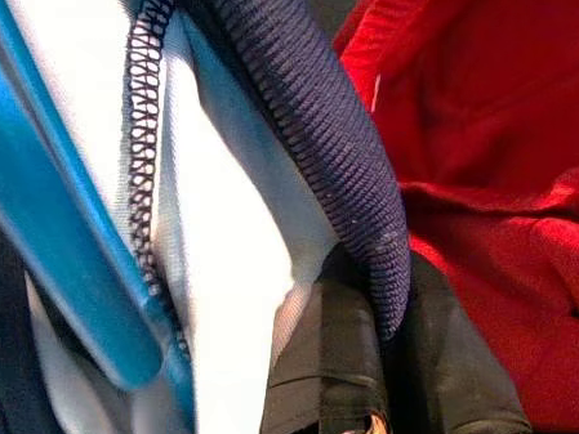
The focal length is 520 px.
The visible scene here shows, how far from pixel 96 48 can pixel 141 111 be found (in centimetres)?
1.1

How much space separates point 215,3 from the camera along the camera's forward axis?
6.9 centimetres

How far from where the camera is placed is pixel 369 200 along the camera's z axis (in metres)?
0.075

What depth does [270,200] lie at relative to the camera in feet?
0.301

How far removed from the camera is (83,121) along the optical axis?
83mm

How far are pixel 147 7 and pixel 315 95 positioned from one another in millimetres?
32

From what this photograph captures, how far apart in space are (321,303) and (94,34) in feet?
0.176

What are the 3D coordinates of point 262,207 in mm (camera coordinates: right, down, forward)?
(-5, -2, 92)

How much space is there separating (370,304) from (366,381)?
1.4 cm

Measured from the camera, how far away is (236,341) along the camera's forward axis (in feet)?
0.288

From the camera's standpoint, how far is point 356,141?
0.073 meters

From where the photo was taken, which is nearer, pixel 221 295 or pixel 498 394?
pixel 498 394

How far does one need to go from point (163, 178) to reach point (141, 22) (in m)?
0.025

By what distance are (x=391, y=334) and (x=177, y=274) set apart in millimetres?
37

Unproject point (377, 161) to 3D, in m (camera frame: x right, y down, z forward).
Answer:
(0.013, -0.008, 0.076)

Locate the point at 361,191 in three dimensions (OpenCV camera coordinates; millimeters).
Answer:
(10, -4, 75)

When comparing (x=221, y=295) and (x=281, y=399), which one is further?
(x=221, y=295)

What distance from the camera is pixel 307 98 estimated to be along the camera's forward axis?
70 mm

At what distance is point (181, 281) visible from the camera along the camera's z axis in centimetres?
8.8

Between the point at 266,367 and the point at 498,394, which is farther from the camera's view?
the point at 266,367

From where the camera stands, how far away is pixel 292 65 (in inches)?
2.73
